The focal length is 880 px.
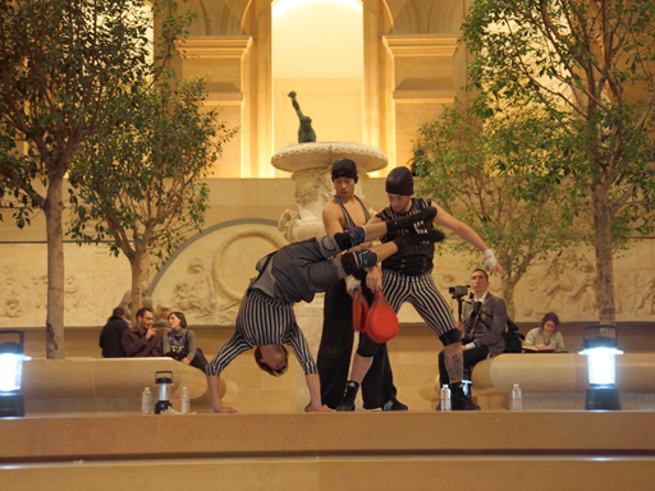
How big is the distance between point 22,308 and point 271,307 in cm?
1203

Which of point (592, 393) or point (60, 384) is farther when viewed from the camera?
point (60, 384)

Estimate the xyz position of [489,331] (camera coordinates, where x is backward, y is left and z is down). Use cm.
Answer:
(-880, -162, 87)

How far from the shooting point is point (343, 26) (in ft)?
72.1

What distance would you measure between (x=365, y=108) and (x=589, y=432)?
16.1m

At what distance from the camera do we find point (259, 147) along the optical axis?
19777mm

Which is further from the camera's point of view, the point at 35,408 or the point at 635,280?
the point at 635,280

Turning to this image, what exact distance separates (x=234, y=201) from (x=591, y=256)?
22.2ft

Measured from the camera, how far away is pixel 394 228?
554 centimetres

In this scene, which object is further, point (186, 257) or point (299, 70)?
point (299, 70)

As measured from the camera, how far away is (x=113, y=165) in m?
11.9

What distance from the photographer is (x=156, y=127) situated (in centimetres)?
1332

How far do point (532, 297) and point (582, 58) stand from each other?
6.42 m

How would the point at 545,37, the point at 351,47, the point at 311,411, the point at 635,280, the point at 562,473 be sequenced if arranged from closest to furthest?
1. the point at 562,473
2. the point at 311,411
3. the point at 545,37
4. the point at 635,280
5. the point at 351,47

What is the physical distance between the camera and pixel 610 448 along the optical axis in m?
4.48

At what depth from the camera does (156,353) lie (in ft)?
36.0

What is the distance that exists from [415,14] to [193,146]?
297 inches

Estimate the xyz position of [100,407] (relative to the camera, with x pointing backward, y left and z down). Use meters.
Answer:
(-8.61, 2.21, 1.58)

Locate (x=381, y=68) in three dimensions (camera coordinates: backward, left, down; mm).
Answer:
(-20076, -1242, -4046)

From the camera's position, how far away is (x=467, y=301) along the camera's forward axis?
9025 mm

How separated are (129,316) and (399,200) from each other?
993 centimetres

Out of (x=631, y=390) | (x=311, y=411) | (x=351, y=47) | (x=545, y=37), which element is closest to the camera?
(x=311, y=411)

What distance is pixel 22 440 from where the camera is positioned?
457 cm
